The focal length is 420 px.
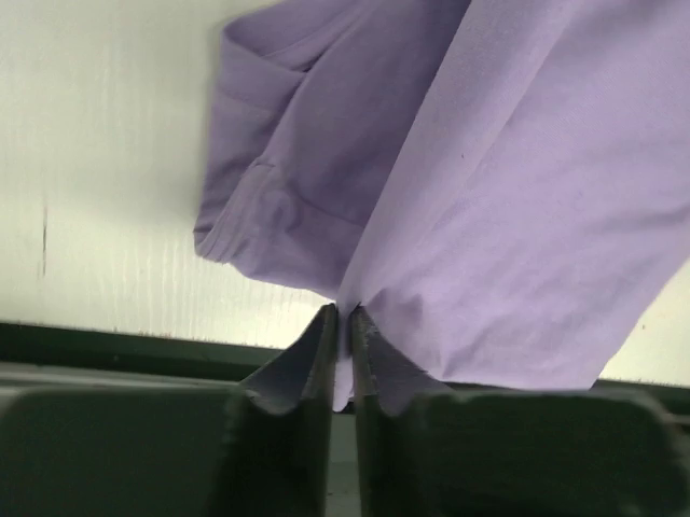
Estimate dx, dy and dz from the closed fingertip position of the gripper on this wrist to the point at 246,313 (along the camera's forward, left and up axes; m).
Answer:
(0.070, 0.047, -0.006)

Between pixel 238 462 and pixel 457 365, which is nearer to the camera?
pixel 238 462

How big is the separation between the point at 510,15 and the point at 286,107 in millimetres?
94

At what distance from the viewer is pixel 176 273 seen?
0.682 feet

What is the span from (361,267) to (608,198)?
15.0 centimetres

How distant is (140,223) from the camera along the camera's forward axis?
7.72 inches

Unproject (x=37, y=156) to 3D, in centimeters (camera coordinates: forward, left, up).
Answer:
(17.8, 12.8, 4.8)

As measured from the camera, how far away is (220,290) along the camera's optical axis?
0.700 ft

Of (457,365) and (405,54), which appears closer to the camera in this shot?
(405,54)

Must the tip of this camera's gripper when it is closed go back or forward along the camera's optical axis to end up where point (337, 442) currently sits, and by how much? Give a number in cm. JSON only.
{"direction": "back", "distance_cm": 5.2}

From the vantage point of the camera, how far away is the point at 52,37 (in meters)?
0.162

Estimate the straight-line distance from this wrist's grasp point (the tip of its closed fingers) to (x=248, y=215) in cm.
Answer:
6.5

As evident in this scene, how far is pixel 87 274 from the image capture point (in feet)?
0.667

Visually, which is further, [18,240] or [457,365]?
[457,365]

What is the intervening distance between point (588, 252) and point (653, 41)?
0.099 metres

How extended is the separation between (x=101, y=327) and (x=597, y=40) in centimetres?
26.6

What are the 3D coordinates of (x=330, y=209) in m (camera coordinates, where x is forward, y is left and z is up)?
(0.192, 0.005, 0.027)

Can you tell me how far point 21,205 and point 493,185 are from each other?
0.211 metres

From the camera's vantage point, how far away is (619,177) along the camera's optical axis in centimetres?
20.6

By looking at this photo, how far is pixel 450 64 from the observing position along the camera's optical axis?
16.5 cm

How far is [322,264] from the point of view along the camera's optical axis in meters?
0.196

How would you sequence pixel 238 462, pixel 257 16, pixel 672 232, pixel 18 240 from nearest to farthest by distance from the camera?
1. pixel 238 462
2. pixel 257 16
3. pixel 18 240
4. pixel 672 232

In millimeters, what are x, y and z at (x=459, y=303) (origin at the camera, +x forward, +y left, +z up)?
(218, -61, -17)

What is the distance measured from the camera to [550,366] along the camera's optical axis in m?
0.244

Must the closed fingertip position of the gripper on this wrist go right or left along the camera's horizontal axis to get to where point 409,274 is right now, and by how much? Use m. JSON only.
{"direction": "right", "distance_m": 0.034}

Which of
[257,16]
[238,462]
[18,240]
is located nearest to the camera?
[238,462]
